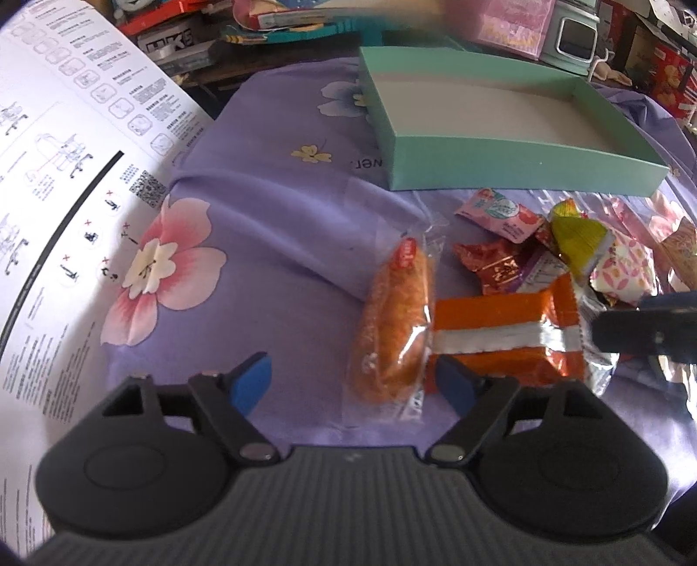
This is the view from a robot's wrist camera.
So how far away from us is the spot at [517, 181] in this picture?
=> About 26.9 centimetres from the camera.
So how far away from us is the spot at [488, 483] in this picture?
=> About 4.8 centimetres from the camera.
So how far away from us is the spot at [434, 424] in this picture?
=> About 17.0 centimetres from the camera.
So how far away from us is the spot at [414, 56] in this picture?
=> About 36.2 centimetres from the camera.
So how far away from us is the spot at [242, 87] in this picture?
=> About 42.2 centimetres from the camera.
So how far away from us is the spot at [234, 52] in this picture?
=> About 47.5 centimetres from the camera.
